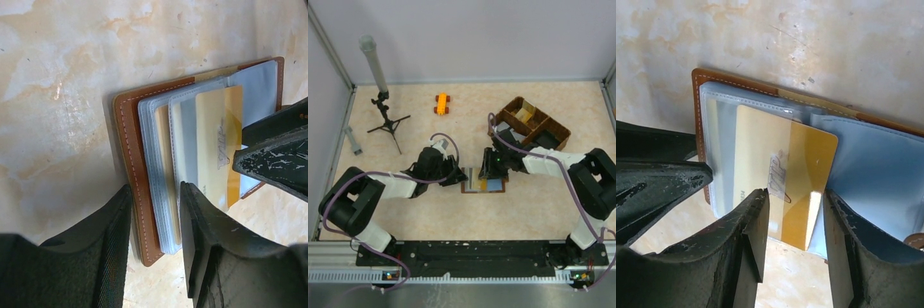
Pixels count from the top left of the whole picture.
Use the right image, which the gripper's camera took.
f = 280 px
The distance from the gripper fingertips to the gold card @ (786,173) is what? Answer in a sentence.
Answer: The gap from the gripper tips to the gold card @ (786,173) is around 12 mm.
